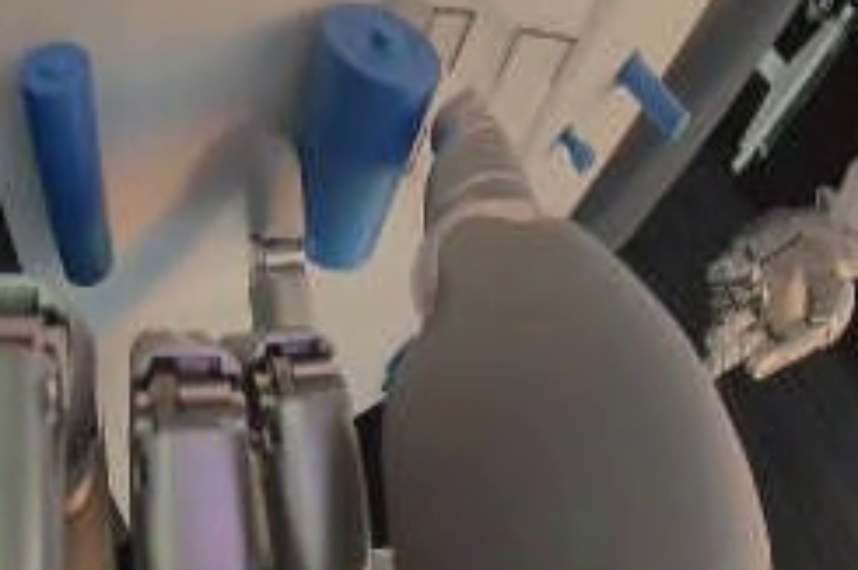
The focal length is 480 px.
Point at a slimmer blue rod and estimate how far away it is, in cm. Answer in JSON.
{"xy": [61, 159], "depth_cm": 8.4}
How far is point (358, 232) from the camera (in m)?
0.140
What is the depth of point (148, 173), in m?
0.119
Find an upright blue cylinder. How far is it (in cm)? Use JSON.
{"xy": [365, 124], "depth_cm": 11.3}
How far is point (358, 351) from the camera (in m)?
0.296
